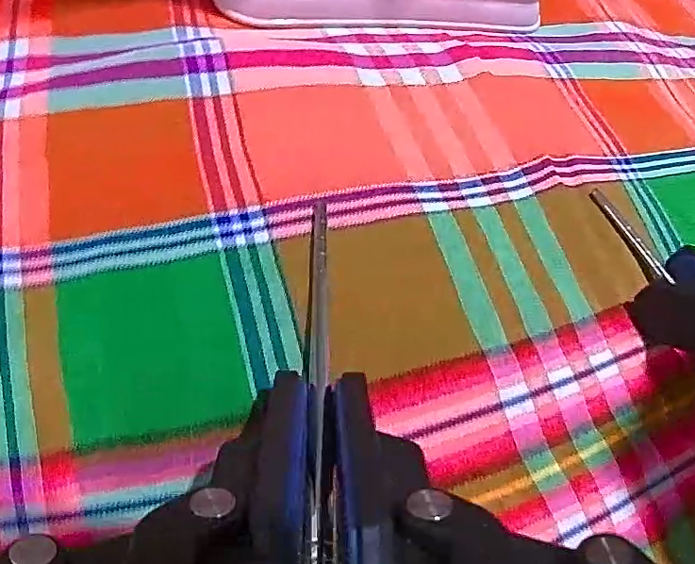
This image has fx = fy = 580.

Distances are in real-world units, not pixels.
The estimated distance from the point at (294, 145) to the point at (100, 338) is 78mm.
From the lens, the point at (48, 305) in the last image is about 125mm away.
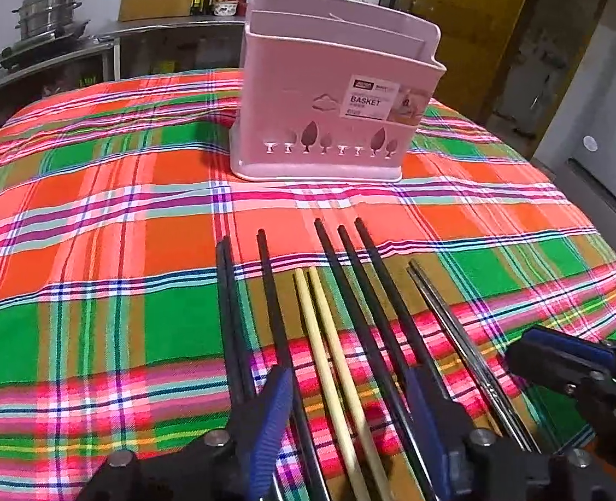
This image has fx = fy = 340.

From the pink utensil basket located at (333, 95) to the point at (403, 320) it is 156mm.
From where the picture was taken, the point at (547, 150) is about 2342mm away.
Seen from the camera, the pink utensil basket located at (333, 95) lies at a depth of 216mm.
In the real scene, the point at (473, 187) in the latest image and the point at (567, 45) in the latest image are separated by 3904mm, point to point.
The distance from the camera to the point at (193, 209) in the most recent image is 210mm.
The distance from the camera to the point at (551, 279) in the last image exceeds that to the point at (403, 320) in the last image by 48mm.
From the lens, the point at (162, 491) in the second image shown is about 61mm away.
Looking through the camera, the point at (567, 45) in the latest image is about 2279mm away.
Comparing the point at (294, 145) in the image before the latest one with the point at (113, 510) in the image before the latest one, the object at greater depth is the point at (294, 145) in the image before the latest one.
